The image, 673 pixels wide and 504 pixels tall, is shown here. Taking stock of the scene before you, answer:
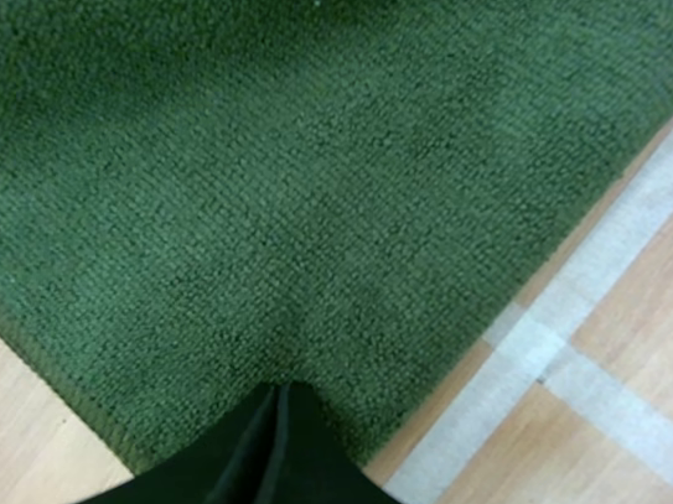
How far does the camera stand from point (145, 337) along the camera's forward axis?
0.385 feet

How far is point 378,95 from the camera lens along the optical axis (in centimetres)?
11.6

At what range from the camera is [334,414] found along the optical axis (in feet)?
0.363

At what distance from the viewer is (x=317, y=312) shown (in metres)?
0.113

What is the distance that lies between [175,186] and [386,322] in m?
0.062

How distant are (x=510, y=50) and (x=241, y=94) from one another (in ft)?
0.212

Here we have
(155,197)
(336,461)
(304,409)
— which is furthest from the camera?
(155,197)

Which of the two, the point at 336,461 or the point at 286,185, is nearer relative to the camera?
the point at 336,461

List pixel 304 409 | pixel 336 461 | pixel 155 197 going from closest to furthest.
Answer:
1. pixel 336 461
2. pixel 304 409
3. pixel 155 197

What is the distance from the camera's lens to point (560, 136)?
4.21 inches

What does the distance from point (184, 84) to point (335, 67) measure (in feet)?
0.127

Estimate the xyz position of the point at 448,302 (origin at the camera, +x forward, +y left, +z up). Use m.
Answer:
(0.109, -0.025, -0.012)

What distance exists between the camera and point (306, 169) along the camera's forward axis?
0.116 meters

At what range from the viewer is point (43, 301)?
122 mm

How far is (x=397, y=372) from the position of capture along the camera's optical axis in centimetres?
11.0

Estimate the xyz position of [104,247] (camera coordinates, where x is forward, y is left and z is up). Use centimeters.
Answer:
(12.2, 5.9, 0.1)

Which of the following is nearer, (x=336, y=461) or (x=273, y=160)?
(x=336, y=461)

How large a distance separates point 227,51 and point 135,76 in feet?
0.080

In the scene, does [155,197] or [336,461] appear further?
[155,197]

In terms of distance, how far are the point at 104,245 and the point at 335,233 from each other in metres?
0.059

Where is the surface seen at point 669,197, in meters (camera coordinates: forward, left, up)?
(0.111, -0.077, 0.013)

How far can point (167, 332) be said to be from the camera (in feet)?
0.383
